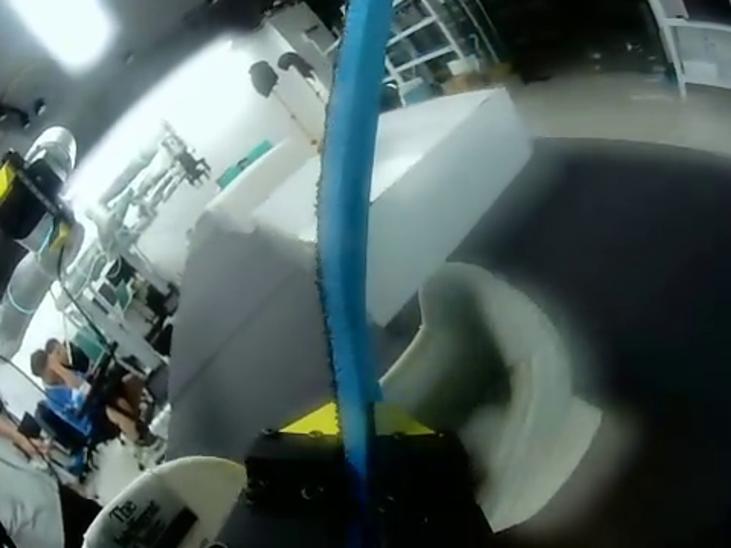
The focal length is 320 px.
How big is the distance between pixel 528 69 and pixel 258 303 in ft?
13.220

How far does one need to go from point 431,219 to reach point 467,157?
7.7 centimetres

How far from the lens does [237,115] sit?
3821 mm

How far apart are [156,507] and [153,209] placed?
3406mm

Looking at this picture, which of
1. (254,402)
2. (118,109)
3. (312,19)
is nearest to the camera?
(254,402)

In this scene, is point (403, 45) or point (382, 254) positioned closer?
point (382, 254)

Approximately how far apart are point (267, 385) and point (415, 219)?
24.4 cm

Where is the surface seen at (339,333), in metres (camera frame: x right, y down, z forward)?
(-0.007, 0.016, 0.086)

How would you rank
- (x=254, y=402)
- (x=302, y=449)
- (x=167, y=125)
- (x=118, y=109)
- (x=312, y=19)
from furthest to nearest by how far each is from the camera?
1. (x=312, y=19)
2. (x=118, y=109)
3. (x=167, y=125)
4. (x=254, y=402)
5. (x=302, y=449)

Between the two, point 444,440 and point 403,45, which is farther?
point 403,45

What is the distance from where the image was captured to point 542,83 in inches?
97.85

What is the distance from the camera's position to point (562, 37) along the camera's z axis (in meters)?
2.857

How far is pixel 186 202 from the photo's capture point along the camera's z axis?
12.291 feet

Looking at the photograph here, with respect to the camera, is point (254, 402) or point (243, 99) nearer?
point (254, 402)

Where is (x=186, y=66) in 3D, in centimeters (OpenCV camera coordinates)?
(-248.4, -292.6, 330.9)

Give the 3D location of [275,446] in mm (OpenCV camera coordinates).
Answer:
(-25, 48, 78)

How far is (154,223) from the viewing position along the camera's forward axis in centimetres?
356.5

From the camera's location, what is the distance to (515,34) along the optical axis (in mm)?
3257

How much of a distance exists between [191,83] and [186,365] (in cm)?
452.7

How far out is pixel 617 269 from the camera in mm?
186

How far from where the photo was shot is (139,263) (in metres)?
3.022

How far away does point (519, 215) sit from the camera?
0.293 meters

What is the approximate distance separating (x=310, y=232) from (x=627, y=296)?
0.265m
